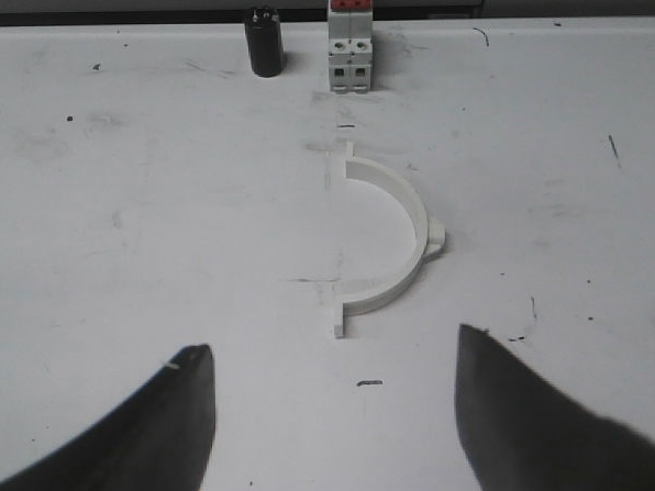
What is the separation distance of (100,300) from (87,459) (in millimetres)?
319

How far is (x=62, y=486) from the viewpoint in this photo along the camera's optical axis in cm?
6.8

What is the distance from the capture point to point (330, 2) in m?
0.417

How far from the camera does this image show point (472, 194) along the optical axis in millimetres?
405

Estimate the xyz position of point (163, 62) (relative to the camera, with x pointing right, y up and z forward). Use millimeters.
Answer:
(-150, 167, 493)

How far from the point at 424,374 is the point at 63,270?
25.6 cm

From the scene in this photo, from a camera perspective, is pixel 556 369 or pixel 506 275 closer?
pixel 556 369

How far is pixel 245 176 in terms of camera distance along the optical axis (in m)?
0.422

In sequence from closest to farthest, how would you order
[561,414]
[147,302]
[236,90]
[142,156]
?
[561,414] < [147,302] < [142,156] < [236,90]

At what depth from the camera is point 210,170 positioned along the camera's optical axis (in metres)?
0.425

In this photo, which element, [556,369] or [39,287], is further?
[39,287]

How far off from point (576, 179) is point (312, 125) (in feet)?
0.687

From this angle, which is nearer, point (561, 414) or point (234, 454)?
point (561, 414)

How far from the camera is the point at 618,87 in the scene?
45.8 centimetres

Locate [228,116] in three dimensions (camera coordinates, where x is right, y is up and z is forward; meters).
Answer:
(-0.084, 0.109, 0.455)

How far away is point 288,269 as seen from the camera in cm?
37.7

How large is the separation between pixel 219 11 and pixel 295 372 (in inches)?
14.53

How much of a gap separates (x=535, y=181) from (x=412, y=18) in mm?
221

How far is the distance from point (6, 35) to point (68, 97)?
0.119 metres

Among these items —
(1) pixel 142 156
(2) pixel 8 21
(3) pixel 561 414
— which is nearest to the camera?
(3) pixel 561 414

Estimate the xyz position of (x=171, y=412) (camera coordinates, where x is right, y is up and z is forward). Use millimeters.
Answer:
(-25, -27, 90)

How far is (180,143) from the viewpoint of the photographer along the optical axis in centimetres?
44.1

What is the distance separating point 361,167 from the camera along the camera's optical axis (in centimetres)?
40.9
